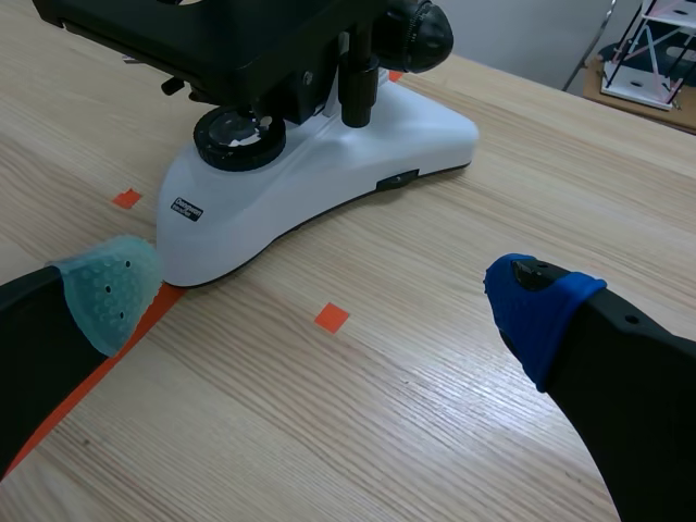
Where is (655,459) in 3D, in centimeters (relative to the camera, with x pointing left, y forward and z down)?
(-4.9, 6.9, 3.3)

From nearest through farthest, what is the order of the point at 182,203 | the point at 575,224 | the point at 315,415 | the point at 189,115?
the point at 315,415
the point at 182,203
the point at 575,224
the point at 189,115

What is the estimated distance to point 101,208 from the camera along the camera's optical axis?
36.3cm

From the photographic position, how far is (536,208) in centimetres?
38.7

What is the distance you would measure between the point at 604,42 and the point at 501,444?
4.403 feet

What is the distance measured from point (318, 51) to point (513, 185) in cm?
25.7

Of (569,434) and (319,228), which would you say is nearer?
(569,434)

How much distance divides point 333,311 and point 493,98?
0.33 meters

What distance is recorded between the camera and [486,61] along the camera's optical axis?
52.54 inches

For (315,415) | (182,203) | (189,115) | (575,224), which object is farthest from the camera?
(189,115)

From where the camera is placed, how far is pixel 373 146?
1.133 ft

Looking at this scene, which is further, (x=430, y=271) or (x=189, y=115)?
(x=189, y=115)

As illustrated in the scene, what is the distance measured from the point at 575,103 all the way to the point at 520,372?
0.34 m

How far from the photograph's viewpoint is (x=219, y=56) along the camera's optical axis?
0.584ft

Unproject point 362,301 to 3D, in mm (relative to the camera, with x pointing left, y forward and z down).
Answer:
(-6, 323, 33)

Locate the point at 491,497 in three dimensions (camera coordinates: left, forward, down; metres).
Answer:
(-0.081, 0.251, 0.142)

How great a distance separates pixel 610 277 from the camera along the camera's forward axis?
34.5 cm

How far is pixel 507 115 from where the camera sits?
465mm

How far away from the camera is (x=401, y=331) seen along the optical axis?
0.31m

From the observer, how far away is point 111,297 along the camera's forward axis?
0.10m

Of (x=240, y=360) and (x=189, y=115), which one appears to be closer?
(x=240, y=360)

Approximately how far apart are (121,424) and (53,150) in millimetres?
286

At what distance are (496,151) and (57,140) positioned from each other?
0.43 m
